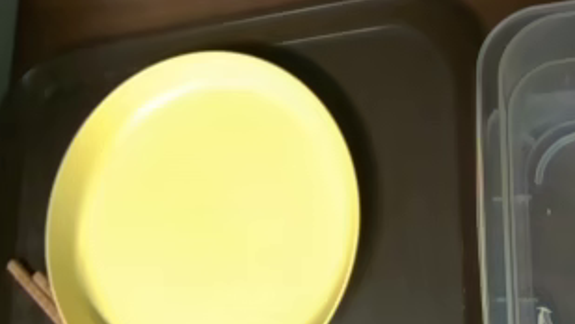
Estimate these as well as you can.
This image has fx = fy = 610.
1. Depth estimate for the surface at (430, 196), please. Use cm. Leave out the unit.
29.2
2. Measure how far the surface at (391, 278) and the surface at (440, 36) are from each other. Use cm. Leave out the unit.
12.3
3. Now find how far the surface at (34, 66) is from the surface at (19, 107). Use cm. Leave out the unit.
3.1
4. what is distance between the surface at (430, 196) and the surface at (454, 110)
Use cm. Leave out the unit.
4.3
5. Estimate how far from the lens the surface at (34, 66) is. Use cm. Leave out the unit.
41.2
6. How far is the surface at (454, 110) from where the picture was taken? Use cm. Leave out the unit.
29.7
